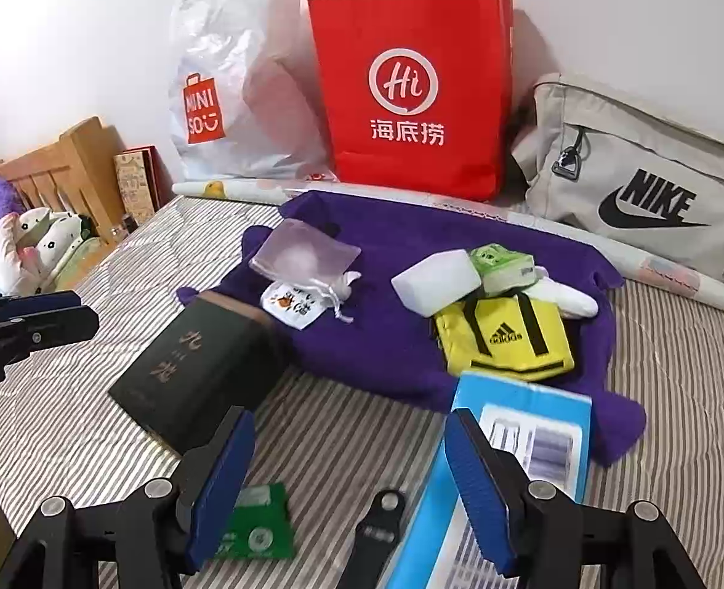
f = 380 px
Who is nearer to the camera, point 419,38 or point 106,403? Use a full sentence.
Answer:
Comparing point 419,38 with point 106,403, the nearer to the camera is point 106,403.
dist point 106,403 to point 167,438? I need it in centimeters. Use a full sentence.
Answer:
Measured in 3D, the distance from point 106,403 to point 167,438 is 14.9 cm.
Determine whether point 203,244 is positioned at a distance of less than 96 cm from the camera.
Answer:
Yes
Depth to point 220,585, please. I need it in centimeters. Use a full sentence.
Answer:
From the look of it, point 220,585 is 18.0 cm from the camera.
